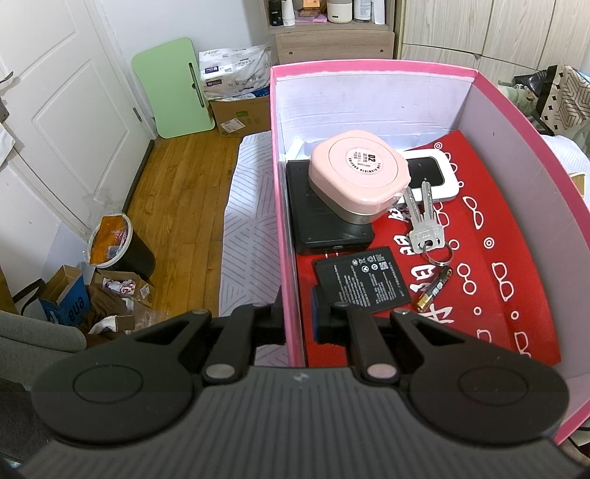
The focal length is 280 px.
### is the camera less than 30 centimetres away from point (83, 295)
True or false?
false

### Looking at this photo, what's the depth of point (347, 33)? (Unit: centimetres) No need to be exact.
84 centimetres

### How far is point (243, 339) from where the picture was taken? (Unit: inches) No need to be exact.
3 inches

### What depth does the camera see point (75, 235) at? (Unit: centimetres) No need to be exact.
87 centimetres

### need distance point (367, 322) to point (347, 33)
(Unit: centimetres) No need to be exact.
108 centimetres

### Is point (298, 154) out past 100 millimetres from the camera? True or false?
true

